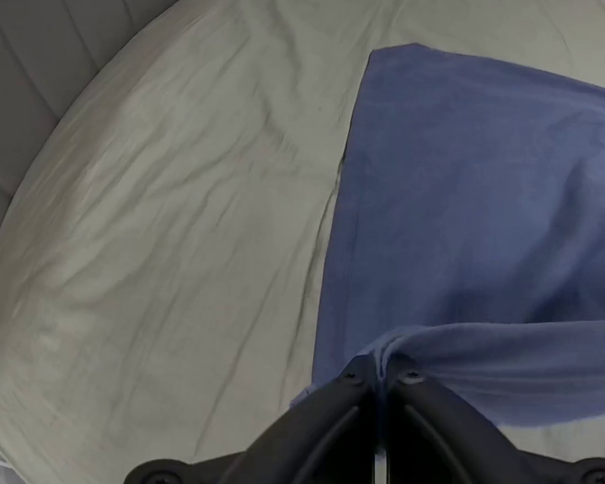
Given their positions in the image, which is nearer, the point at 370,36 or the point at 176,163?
the point at 176,163

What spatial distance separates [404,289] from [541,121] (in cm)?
22.0

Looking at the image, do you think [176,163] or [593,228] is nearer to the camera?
[593,228]

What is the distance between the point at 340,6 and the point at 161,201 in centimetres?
40.5

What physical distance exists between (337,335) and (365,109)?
0.21 m

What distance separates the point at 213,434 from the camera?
0.18 meters

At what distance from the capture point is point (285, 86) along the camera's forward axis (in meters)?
0.32

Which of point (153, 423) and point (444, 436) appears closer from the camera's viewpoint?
point (444, 436)

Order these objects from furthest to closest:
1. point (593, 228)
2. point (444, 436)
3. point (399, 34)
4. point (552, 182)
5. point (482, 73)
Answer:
point (399, 34)
point (482, 73)
point (552, 182)
point (593, 228)
point (444, 436)

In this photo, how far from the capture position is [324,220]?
23.3 centimetres

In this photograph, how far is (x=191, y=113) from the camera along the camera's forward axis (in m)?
0.34

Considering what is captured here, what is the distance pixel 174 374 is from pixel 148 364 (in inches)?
1.03

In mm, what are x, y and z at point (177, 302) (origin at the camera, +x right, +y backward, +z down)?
(-97, -230, 46)

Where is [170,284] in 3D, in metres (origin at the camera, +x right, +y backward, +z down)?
(-0.106, -0.239, 0.034)

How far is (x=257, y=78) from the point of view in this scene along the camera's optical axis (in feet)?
1.12

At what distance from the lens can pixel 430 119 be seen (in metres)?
0.25

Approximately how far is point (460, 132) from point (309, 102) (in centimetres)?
15.2

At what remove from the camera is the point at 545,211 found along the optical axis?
7.35 inches

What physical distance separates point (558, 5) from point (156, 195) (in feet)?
2.60

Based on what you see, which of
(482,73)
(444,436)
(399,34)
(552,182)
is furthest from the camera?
(399,34)

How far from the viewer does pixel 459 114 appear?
24.7 cm

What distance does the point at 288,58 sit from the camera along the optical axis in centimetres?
35.0

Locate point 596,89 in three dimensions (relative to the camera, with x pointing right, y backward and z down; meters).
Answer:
(0.343, -0.229, -0.189)
